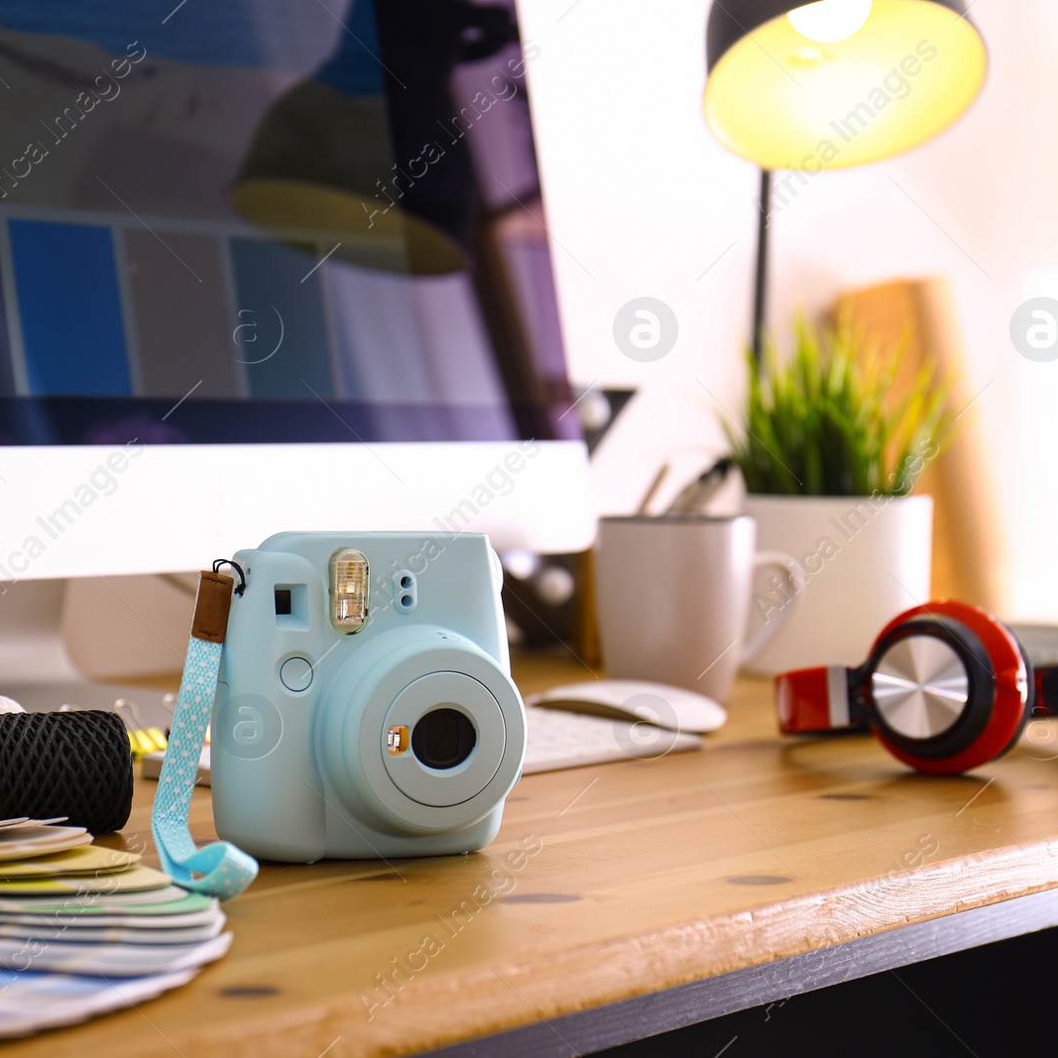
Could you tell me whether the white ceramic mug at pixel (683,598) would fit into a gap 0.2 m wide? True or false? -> true
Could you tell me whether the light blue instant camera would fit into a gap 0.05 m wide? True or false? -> false
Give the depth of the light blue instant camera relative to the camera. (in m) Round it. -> 0.62
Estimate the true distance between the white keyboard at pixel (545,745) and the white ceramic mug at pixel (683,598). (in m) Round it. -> 0.20
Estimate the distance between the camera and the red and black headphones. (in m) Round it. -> 0.76
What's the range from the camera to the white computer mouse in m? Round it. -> 0.88
